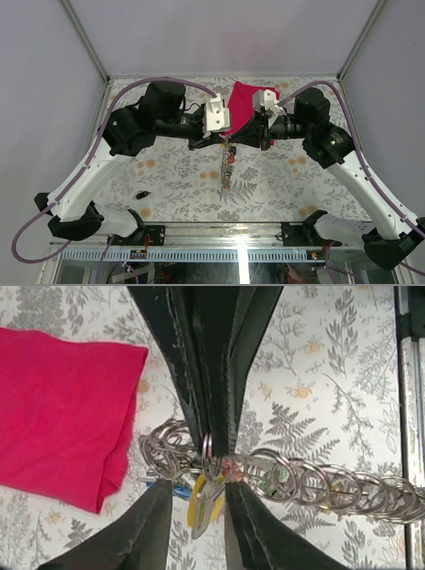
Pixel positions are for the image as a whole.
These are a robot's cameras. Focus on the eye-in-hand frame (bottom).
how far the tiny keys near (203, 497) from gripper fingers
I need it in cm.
1.8 centimeters.
